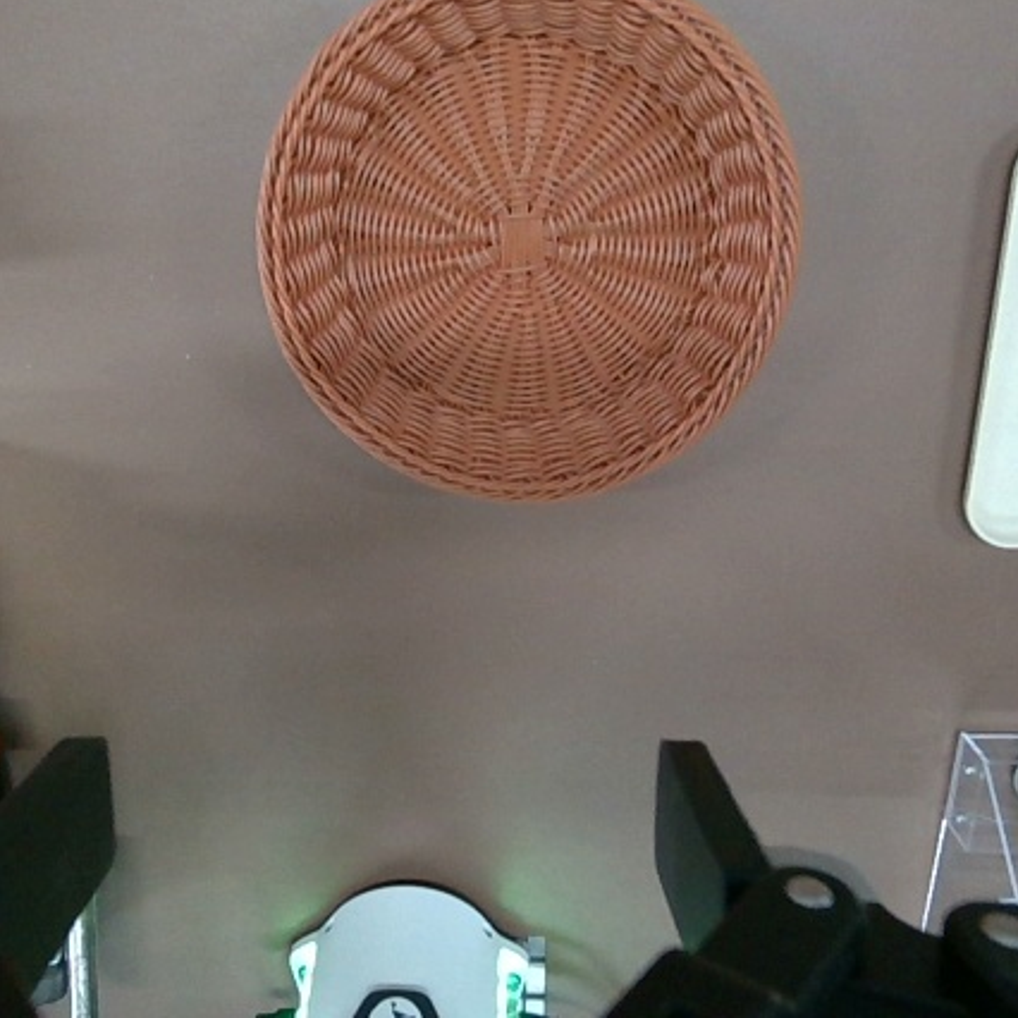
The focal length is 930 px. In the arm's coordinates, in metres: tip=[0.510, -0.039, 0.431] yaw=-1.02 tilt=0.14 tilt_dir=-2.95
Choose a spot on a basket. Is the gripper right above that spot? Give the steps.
Basket: at (531, 204)
Spot straight below the gripper: (470, 340)
Gap right in the picture: about 0.035 m
Gap up in the picture: about 0.080 m
Picture right, in the arm's axes = (cos(yaw), sin(yaw)) = (cos(-1.02), sin(-1.02)) = (0.523, -0.852)
Picture up, in the arm's axes = (-sin(yaw), cos(yaw)) = (0.852, 0.523)
Move = gap right * picture right + gap up * picture up = 0.035 * (0.523, -0.852) + 0.080 * (0.852, 0.523) = (0.086, 0.012) m
Goal = tip + move = (0.510, -0.039) + (0.086, 0.012) = (0.596, -0.027) m
Distance to move = sqrt(0.086^2 + 0.012^2) = 0.087 m
Lined up (within 0.02 m)? 0.087 >= 0.02, so no
